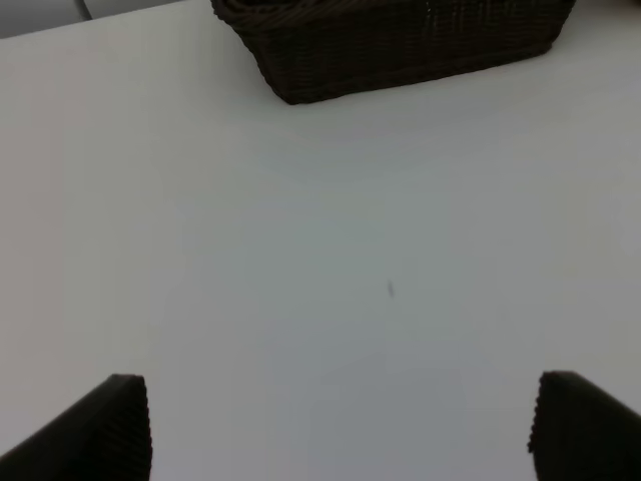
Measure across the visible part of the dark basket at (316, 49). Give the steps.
Physical size ≈ 23.7 cm
Edge pixels: (252, 52), (544, 52)
Size in the image = 544 − 252 = 292 px
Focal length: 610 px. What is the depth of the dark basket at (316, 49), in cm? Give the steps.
Distance from the camera = focal length × physical size ÷ size in the image = 610 × 23.7 ÷ 292 = 49.5 cm
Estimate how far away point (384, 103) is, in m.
0.50
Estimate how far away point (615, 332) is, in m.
0.37
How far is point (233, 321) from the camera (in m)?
0.40
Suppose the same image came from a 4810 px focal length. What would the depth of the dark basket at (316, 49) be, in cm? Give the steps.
Distance from the camera = focal length × physical size ÷ size in the image = 4810 × 23.7 ÷ 292 = 390.4 cm
